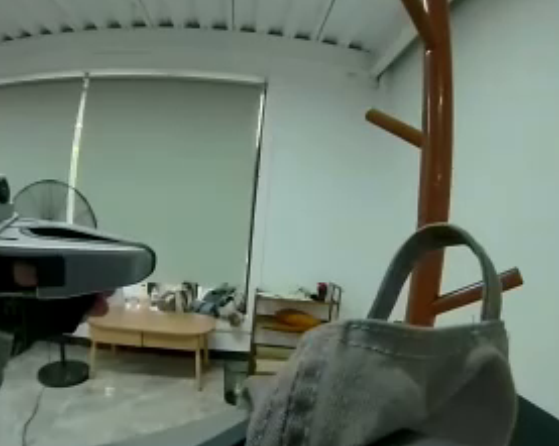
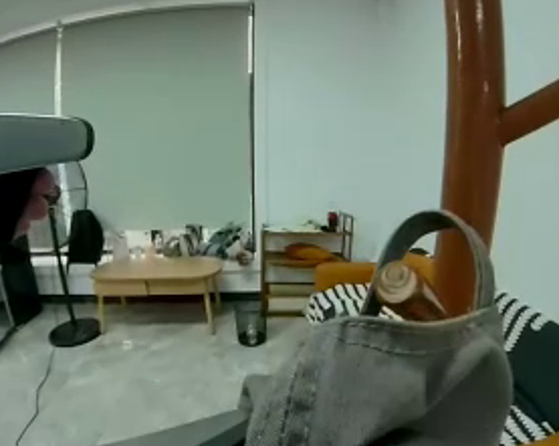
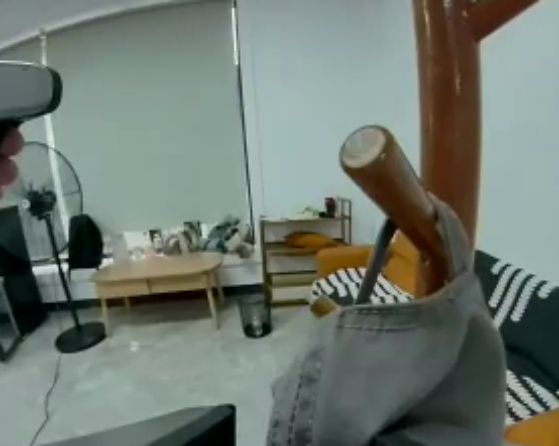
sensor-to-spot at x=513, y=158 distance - 1.03 m
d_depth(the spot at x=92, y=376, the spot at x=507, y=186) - 0.44 m
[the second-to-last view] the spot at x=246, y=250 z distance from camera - 2.43 m
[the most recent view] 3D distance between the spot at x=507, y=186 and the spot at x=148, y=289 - 2.09 m
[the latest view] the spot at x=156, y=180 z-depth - 2.51 m
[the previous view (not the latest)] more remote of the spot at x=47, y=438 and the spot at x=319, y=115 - the spot at x=319, y=115
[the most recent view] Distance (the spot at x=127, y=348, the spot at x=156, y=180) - 1.37 m
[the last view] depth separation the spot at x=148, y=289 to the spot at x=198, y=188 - 0.62 m
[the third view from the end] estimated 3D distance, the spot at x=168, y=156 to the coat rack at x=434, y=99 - 2.68 m
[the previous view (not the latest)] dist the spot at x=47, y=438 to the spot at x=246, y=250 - 1.79 m
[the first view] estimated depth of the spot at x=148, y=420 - 1.52 m
